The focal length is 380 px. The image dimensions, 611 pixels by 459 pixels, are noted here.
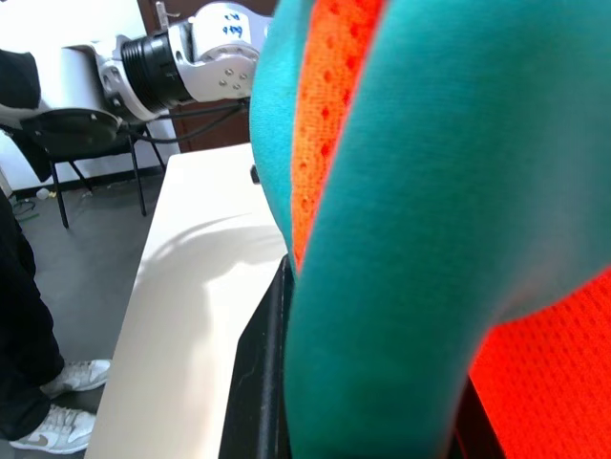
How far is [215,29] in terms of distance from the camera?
266 mm

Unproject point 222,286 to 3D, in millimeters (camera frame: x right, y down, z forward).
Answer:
(-73, 54, 353)

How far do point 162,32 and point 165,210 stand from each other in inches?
10.04

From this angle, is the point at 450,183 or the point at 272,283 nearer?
the point at 450,183

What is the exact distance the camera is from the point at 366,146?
5.3cm

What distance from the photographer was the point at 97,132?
29.8 cm

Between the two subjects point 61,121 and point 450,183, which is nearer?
point 450,183

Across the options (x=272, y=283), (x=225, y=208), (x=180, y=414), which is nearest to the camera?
(x=272, y=283)

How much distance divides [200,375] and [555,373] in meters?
0.24

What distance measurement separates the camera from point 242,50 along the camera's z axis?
269 millimetres

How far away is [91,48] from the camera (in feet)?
0.94

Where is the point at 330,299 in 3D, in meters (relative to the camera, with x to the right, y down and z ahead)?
(0.004, 0.010, 0.054)

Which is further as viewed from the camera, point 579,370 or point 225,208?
point 225,208

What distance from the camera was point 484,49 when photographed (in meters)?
0.05

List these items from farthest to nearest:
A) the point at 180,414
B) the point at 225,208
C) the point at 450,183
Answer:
the point at 225,208 > the point at 180,414 > the point at 450,183

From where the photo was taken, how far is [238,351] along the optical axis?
73mm

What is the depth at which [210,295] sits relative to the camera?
34.5 centimetres

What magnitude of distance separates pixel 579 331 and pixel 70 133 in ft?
1.09

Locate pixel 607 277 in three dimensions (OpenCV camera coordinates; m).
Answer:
(0.061, 0.010, 0.073)

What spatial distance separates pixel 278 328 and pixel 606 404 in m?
0.08

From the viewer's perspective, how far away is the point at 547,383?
3.61 inches

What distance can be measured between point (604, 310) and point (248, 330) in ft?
0.24

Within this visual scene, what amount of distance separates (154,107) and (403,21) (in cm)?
29.1
